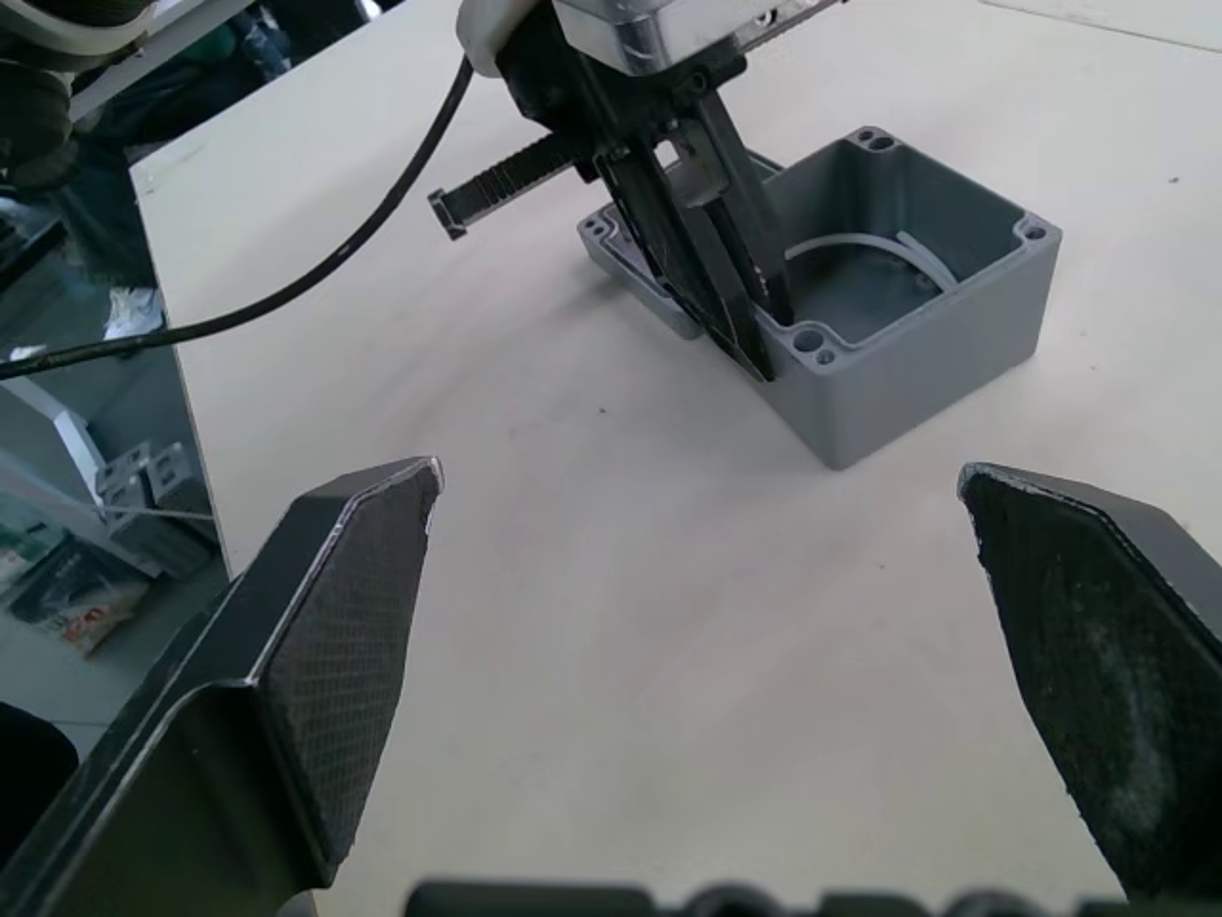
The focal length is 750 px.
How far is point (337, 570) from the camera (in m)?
0.071
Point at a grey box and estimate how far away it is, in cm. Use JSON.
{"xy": [919, 268], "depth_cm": 22.6}
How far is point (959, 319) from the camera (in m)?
0.184
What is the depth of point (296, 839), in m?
0.066
